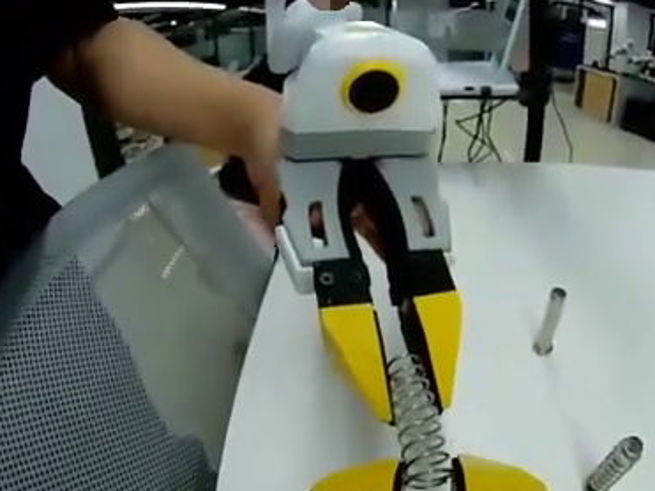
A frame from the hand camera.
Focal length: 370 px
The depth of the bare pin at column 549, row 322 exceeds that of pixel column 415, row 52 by 8.2cm.
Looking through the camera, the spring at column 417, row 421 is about 12.0cm away.
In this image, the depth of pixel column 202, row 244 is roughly 33.6cm.
